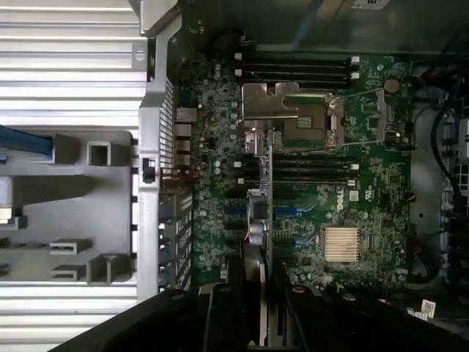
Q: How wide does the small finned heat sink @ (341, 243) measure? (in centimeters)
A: 4.4
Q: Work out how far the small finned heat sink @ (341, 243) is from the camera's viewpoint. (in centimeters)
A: 37.1
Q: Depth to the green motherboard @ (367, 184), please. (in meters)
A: 0.373
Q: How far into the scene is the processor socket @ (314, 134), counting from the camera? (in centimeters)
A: 37.0
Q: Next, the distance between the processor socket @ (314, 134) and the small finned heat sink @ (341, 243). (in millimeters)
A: 145
